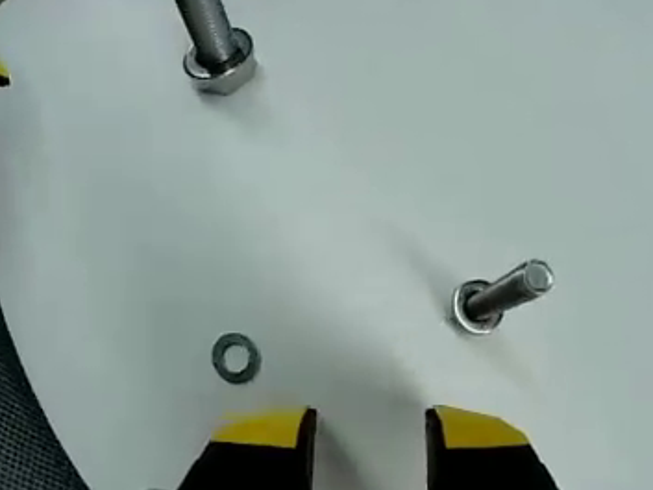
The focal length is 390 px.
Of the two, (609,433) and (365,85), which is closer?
(609,433)

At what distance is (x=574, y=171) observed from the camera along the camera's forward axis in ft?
0.52

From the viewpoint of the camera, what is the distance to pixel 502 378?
13.6 centimetres

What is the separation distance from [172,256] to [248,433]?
97 mm

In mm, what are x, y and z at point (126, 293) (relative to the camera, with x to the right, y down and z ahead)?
(-91, 22, 160)

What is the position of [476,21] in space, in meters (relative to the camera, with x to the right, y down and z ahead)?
(0.087, -0.134, 0.193)

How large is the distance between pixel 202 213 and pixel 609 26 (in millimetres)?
291

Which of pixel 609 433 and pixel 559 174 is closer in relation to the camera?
pixel 609 433

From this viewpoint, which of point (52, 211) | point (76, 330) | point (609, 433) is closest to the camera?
point (609, 433)

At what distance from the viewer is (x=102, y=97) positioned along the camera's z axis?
199mm

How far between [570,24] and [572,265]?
0.17m

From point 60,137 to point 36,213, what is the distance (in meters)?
0.05

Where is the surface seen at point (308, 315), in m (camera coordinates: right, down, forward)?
(-0.007, 0.027, 0.150)

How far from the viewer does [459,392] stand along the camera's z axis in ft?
0.45

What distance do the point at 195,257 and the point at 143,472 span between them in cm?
9.9

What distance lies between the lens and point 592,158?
6.31 inches

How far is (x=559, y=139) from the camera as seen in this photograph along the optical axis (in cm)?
16.5

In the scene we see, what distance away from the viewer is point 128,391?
14.6 cm

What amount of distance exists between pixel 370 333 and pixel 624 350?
0.381 ft

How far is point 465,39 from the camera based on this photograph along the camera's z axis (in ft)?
0.62

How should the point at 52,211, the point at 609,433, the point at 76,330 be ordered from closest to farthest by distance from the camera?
the point at 609,433 < the point at 76,330 < the point at 52,211

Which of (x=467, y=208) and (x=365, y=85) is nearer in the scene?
(x=467, y=208)

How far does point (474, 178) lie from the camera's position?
0.530 ft
